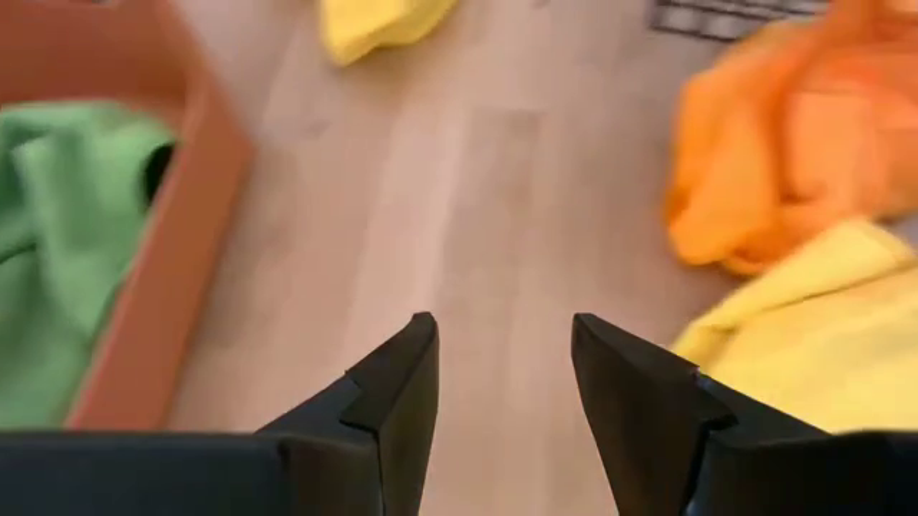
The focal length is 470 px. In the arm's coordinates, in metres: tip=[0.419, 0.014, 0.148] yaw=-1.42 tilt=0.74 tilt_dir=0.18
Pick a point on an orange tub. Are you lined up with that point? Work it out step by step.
Orange tub: pixel (88, 49)
Where the gripper would land, going straight down: (490, 406)
Offset right in the picture ≈ -0.246 m
Offset up in the picture ≈ 0.209 m
Picture right, in the arm's axes = (cos(yaw), sin(yaw)) = (cos(-1.42), sin(-1.42)) = (0.150, -0.989)
Picture up, in the arm's axes = (-sin(yaw), cos(yaw)) = (0.989, 0.150)
Move = offset right · picture right + offset up · picture up = -0.246 · (0.150, -0.989) + 0.209 · (0.989, 0.150) = (0.170, 0.275) m
Goal = tip + move = (0.419, 0.014) + (0.170, 0.275) = (0.589, 0.289) m
Distance to move = √(0.170² + 0.275²) = 0.323 m
Lined up (within 0.02 m)? 0.323 ≥ 0.02, so no
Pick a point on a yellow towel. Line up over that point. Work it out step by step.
Yellow towel: pixel (365, 23)
Where the gripper would land, going straight down: (490, 406)
Offset right in the picture ≈ -0.075 m
Offset up in the picture ≈ 0.227 m
Picture right, in the arm's axes = (cos(yaw), sin(yaw)) = (cos(-1.42), sin(-1.42)) = (0.150, -0.989)
Picture up, in the arm's axes = (-sin(yaw), cos(yaw)) = (0.989, 0.150)
Move = offset right · picture right + offset up · picture up = -0.075 · (0.150, -0.989) + 0.227 · (0.989, 0.150) = (0.213, 0.108) m
Goal = tip + move = (0.419, 0.014) + (0.213, 0.108) = (0.632, 0.122) m
Distance to move = √(0.213² + 0.108²) = 0.239 m
Lined up before the move (within 0.02 m)? 0.239 ≥ 0.02, so no
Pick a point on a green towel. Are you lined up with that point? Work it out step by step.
Green towel: pixel (78, 145)
Where the gripper would land, going straight down: (490, 406)
Offset right in the picture ≈ -0.206 m
Offset up in the picture ≈ 0.119 m
Picture right, in the arm's axes = (cos(yaw), sin(yaw)) = (cos(-1.42), sin(-1.42)) = (0.150, -0.989)
Picture up, in the arm's axes = (-sin(yaw), cos(yaw)) = (0.989, 0.150)
Move = offset right · picture right + offset up · picture up = -0.206 · (0.150, -0.989) + 0.119 · (0.989, 0.150) = (0.087, 0.222) m
Goal = tip + move = (0.419, 0.014) + (0.087, 0.222) = (0.506, 0.236) m
Distance to move = √(0.087² + 0.222²) = 0.238 m
Lined up (within 0.02 m)? 0.238 ≥ 0.02, so no
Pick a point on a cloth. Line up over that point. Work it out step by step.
Cloth: pixel (798, 129)
Where the gripper would land, going straight down: (490, 406)
Offset right in the picture ≈ 0.139 m
Offset up in the picture ≈ 0.109 m
Picture right, in the arm's axes = (cos(yaw), sin(yaw)) = (cos(-1.42), sin(-1.42)) = (0.150, -0.989)
Picture up, in the arm's axes = (-sin(yaw), cos(yaw)) = (0.989, 0.150)
Move = offset right · picture right + offset up · picture up = 0.139 · (0.150, -0.989) + 0.109 · (0.989, 0.150) = (0.129, -0.121) m
Goal = tip + move = (0.419, 0.014) + (0.129, -0.121) = (0.548, -0.107) m
Distance to move = √(0.129² + (-0.121)²) = 0.177 m
Lined up before the move (within 0.02 m)? 0.177 ≥ 0.02, so no
